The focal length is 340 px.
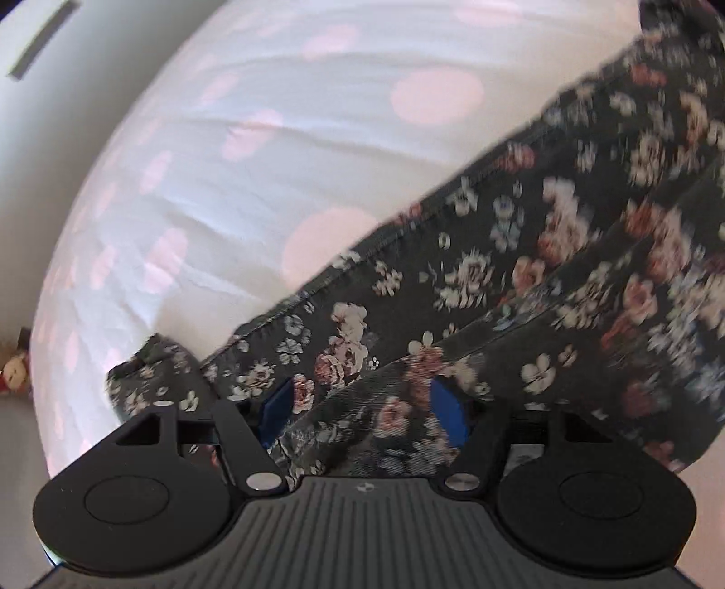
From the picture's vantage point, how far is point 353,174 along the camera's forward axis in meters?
0.188

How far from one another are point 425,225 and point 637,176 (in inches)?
4.80

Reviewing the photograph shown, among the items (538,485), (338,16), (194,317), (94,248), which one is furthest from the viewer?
(94,248)

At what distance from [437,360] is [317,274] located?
80 mm

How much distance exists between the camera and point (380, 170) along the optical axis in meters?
0.181

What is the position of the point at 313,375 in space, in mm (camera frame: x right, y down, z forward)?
(-28, 40, 179)

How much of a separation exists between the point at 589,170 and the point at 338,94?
182 millimetres

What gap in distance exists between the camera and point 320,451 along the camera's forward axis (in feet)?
0.553

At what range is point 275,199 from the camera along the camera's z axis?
0.209 metres

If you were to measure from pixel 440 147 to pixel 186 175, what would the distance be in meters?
0.244

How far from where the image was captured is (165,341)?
0.760ft

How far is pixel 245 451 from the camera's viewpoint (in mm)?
69

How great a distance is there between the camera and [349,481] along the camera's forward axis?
0.060 meters

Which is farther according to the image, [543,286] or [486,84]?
[486,84]

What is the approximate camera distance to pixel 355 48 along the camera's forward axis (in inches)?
9.15

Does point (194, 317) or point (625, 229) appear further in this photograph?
point (194, 317)

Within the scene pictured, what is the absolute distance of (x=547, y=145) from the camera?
0.147m

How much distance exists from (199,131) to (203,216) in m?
0.139

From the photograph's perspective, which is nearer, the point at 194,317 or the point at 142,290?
the point at 194,317

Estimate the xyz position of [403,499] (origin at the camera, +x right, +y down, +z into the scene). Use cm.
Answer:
(0.8, 3.7, 5.5)

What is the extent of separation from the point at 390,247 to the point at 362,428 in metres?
0.094

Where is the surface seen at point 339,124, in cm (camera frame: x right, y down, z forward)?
(-1.7, -12.2, 20.7)

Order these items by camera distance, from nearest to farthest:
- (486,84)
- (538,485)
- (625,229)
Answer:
(538,485), (625,229), (486,84)
